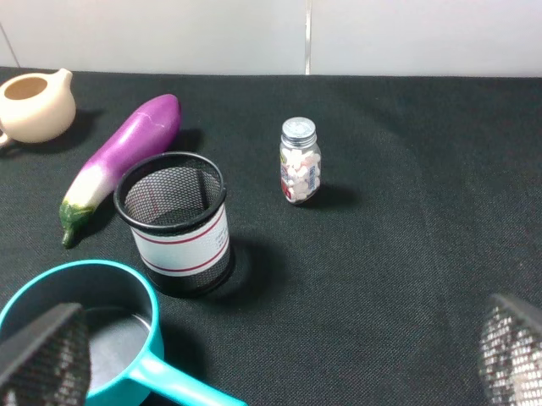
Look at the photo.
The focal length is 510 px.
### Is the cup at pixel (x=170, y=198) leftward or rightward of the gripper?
left

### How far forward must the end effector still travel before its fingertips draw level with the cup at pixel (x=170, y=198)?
31 cm

